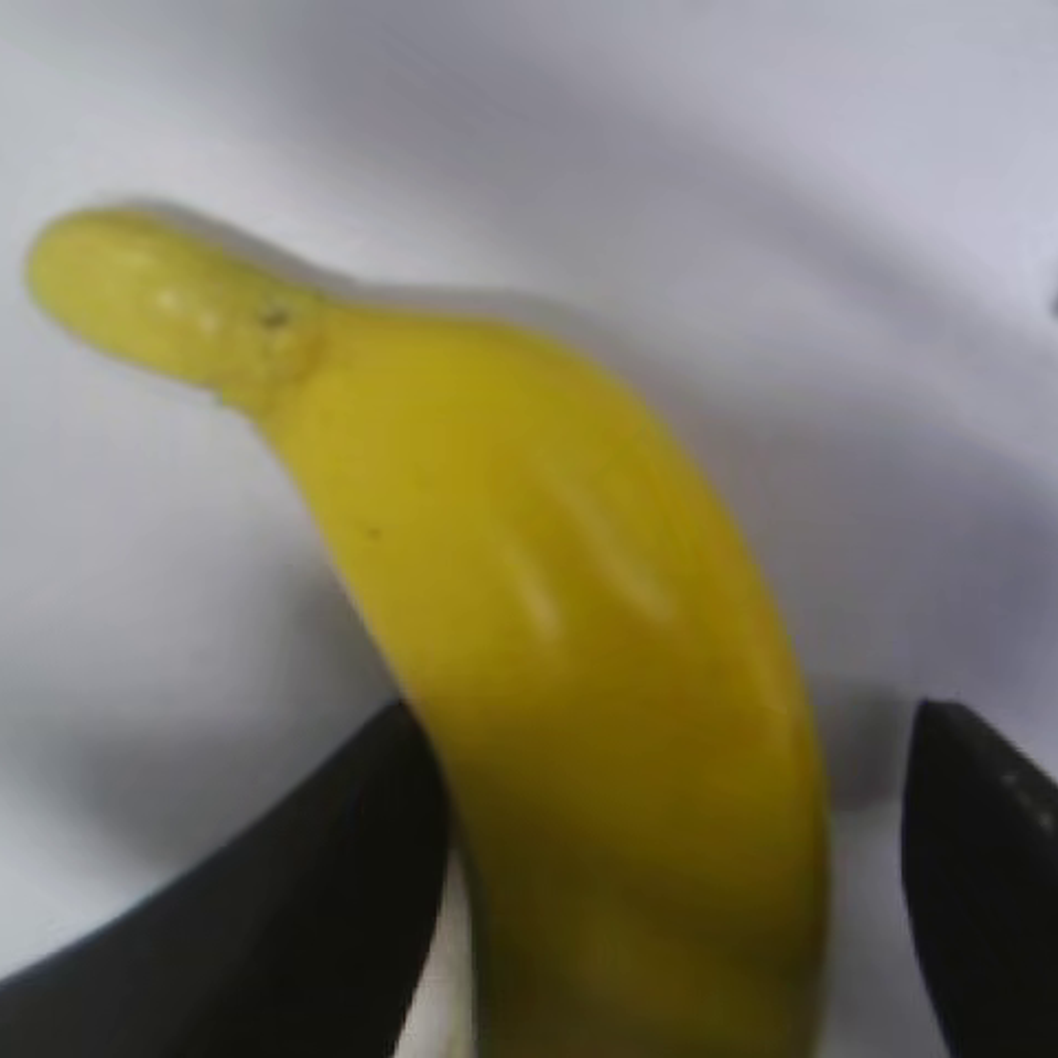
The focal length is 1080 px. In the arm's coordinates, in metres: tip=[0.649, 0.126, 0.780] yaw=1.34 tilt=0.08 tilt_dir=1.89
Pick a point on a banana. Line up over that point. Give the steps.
Banana: at (556, 662)
Where the gripper would land: (665, 775)
Error right in the image ≈ -0.011 m
Error up in the image ≈ 0.022 m
Image right, in the arm's axes = (cos(yaw), sin(yaw)) = (cos(1.34), sin(1.34)) = (0.229, 0.973)
Image up, in the arm's axes = (-sin(yaw), cos(yaw)) = (-0.973, 0.229)
Move = error right × image right + error up × image up = -0.011 × (0.229, 0.973) + 0.022 × (-0.973, 0.229) = (-0.024, -0.006) m
New position = tip + move = (0.649, 0.126) + (-0.024, -0.006) = (0.625, 0.120) m
Length of the move = √((-0.024)² + (-0.006)²) = 0.025 m
Lined up before moving (within 0.02 m)? 0.025 ≥ 0.02, so no
